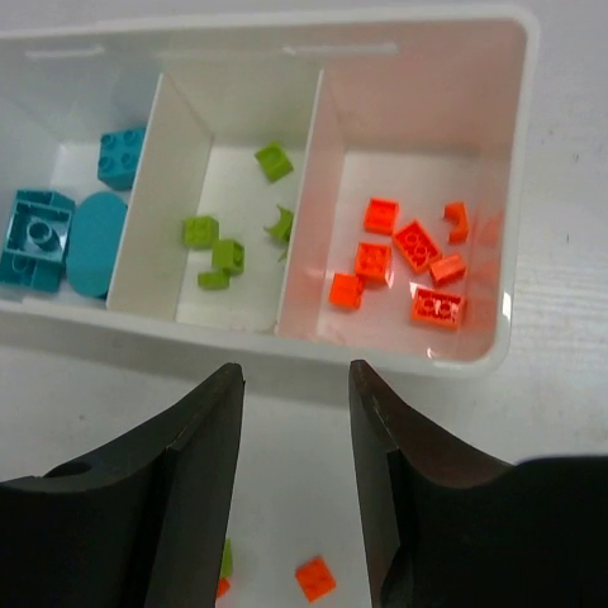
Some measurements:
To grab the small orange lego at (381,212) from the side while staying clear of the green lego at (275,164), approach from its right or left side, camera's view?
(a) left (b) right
b
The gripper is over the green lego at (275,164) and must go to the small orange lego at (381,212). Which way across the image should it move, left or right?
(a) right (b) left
a
